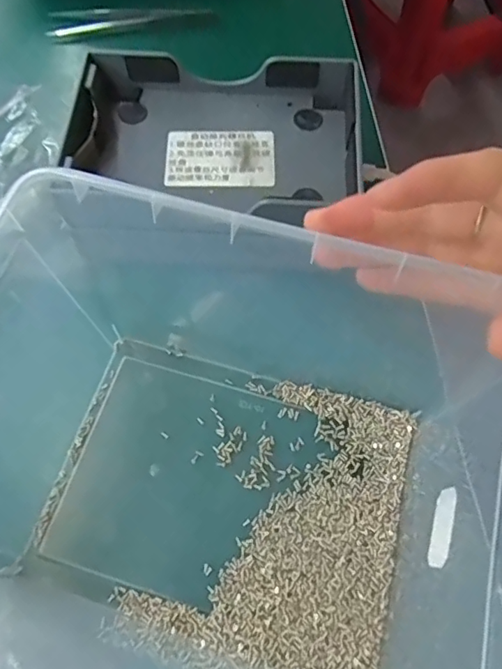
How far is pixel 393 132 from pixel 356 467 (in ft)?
4.934

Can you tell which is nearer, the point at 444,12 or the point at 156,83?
the point at 156,83

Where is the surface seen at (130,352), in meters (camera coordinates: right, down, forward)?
(-0.065, 0.010, 0.291)

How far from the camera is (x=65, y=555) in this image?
24.6 cm

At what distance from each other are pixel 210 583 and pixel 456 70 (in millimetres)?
1633

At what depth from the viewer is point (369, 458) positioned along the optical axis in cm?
26.3

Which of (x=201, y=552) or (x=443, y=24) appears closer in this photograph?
(x=201, y=552)

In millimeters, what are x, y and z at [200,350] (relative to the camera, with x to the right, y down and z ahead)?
(-28, 9, 296)

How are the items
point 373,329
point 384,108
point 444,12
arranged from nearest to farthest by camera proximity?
point 373,329
point 444,12
point 384,108

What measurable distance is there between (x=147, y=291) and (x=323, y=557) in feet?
0.550

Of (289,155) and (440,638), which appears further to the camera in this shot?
(289,155)

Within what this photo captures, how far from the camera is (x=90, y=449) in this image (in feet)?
0.881

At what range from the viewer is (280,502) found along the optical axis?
0.840 ft

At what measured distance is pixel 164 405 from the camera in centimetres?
27.7

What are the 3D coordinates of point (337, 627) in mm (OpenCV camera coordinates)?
(36, 122, 223)

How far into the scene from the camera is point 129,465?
266 mm

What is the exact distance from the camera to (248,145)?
305 millimetres

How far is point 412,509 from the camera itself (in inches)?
9.76

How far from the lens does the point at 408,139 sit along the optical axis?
5.191ft

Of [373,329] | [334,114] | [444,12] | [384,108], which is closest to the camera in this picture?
[373,329]

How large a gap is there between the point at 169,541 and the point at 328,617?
78 millimetres

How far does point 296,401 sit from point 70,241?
0.149m

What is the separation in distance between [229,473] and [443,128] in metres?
1.581
